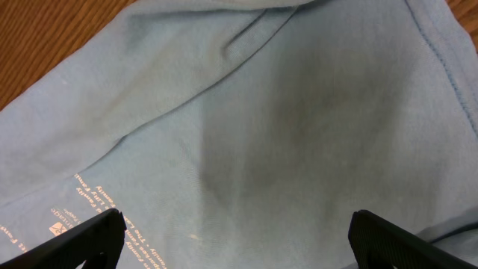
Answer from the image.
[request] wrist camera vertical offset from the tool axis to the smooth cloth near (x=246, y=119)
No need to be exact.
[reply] Up: 15 millimetres
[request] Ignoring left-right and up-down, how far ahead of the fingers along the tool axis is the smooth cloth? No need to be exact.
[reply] 73 millimetres
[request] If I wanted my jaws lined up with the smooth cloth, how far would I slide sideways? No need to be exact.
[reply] Right: 6 millimetres
